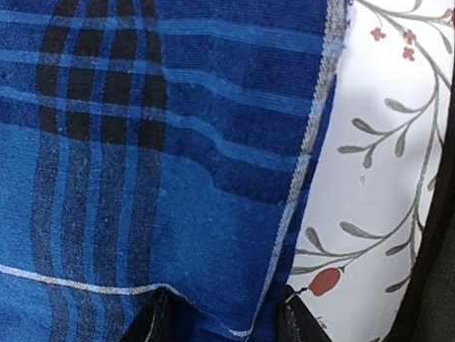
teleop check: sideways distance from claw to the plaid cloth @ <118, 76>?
left by 0.03 m
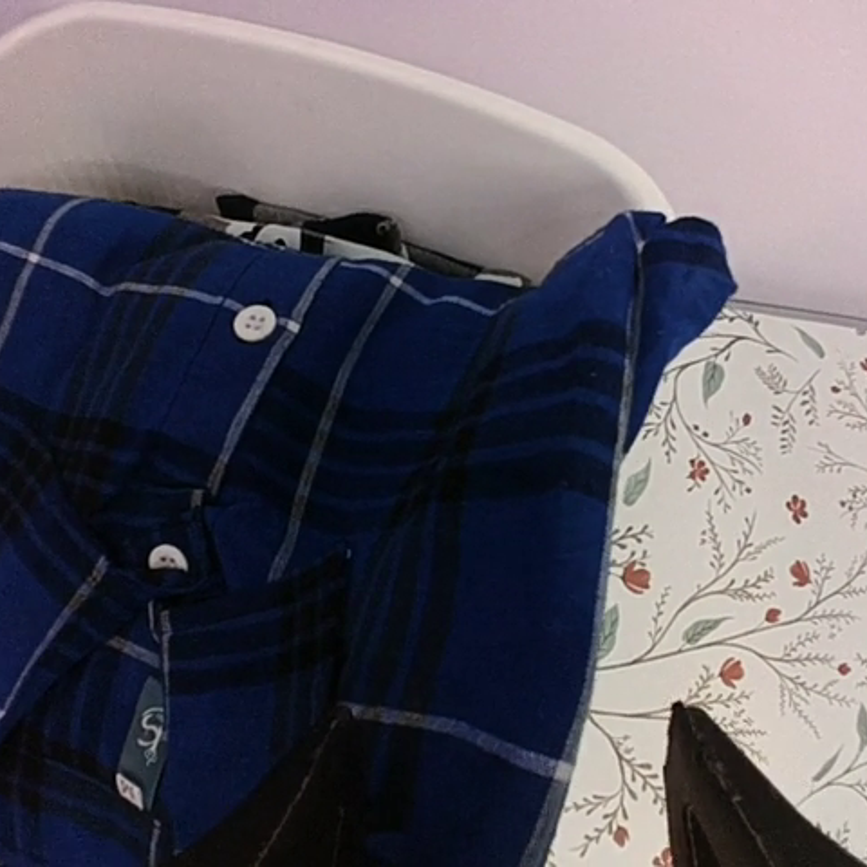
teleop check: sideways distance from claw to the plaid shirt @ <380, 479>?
left by 0.04 m
